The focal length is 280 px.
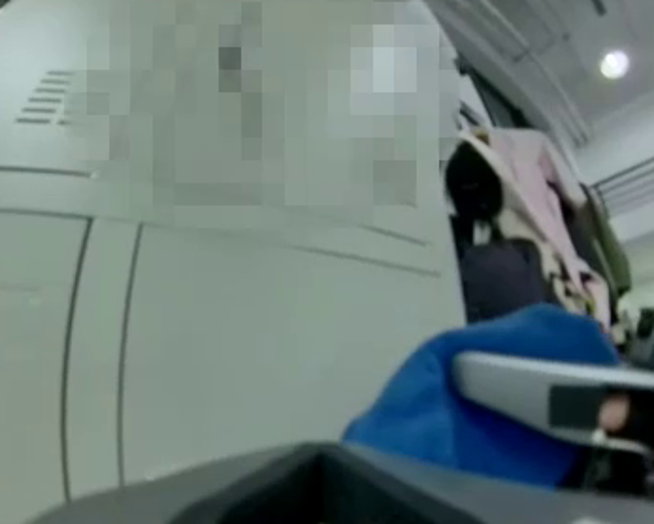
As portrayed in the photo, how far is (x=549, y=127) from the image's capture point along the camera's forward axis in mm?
3576

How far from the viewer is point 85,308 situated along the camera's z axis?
12.8cm

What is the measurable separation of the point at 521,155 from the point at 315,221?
1135 mm

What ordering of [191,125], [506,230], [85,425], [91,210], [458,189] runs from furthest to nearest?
[458,189] → [506,230] → [191,125] → [91,210] → [85,425]

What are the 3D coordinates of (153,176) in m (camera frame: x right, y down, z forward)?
(-0.116, -0.061, 0.174)

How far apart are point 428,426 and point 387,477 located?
68 mm

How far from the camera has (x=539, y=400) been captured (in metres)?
0.096

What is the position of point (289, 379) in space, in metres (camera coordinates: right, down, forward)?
(-0.024, 0.075, 0.170)

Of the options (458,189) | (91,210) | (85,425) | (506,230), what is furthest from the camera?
(458,189)

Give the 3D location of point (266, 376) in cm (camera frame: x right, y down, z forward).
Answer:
(-3.8, 7.1, 16.5)

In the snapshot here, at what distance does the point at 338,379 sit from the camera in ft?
0.613

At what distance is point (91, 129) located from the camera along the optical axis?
0.161m

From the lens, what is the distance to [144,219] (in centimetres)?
16.1

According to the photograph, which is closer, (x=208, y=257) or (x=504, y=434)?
(x=504, y=434)

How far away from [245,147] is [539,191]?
1060 mm

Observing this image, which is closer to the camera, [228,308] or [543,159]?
[228,308]

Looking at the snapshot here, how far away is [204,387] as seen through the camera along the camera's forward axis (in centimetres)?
14.5

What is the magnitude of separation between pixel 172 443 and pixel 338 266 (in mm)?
165

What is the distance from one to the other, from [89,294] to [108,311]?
1.5 centimetres

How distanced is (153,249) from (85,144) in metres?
0.097

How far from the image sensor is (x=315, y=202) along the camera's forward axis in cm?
23.2

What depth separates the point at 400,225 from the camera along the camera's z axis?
0.273 meters

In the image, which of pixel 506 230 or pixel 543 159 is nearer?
pixel 506 230
